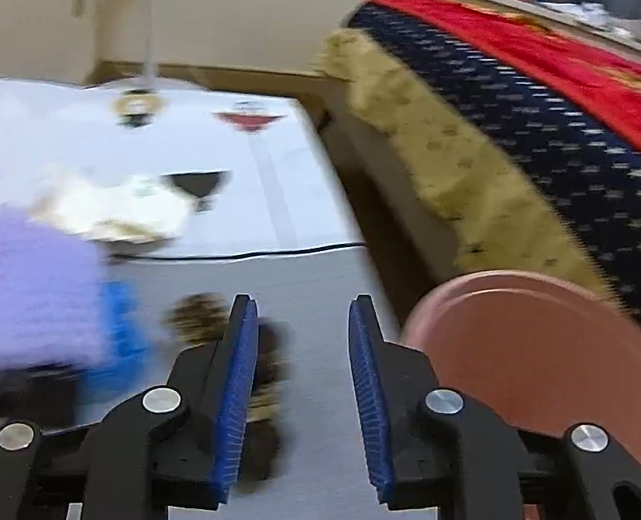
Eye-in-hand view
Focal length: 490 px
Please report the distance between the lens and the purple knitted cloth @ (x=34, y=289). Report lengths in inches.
About 8.3 inches.
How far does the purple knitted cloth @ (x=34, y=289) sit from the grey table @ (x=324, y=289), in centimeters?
About 18.7 centimeters.
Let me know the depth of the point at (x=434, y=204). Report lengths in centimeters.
Its depth is about 67.5 centimeters.
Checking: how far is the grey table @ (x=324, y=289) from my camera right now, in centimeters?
Depth: 33.1 centimeters.
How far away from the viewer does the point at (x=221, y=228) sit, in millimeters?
The depth is 369 millimeters.
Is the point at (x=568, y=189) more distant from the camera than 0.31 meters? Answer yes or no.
Yes.
